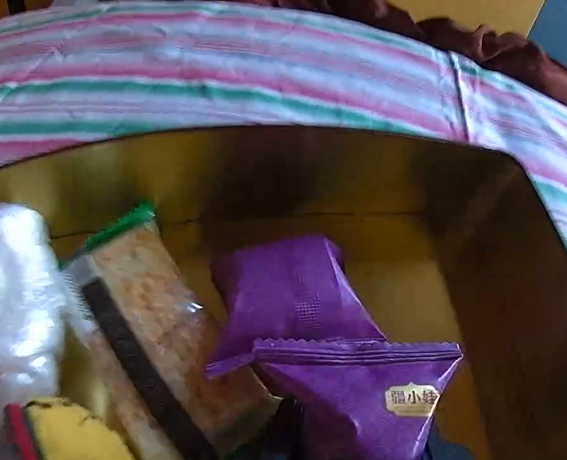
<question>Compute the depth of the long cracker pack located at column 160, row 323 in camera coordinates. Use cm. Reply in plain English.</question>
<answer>The distance from the camera to the long cracker pack located at column 160, row 323 is 12.4 cm.</answer>
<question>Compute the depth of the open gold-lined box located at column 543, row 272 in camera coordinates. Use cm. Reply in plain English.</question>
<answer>The distance from the camera to the open gold-lined box located at column 543, row 272 is 12.7 cm.</answer>
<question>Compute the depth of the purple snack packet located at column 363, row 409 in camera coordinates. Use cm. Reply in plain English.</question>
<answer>The distance from the camera to the purple snack packet located at column 363, row 409 is 8.5 cm.</answer>
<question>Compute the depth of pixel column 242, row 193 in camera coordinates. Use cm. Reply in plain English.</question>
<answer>The distance from the camera to pixel column 242, row 193 is 16.4 cm.</answer>
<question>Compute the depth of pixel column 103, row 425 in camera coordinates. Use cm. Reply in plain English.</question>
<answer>The distance from the camera to pixel column 103, row 425 is 9.6 cm.</answer>
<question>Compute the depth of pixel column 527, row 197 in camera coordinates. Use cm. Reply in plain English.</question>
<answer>The distance from the camera to pixel column 527, row 197 is 13.7 cm.</answer>
